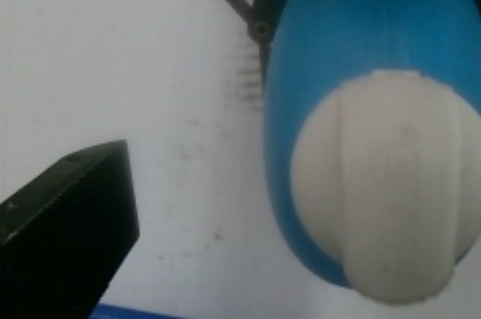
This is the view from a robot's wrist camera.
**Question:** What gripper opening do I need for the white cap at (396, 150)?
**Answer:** approx. 3.5 cm

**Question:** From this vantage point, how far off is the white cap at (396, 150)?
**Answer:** approx. 6.6 cm

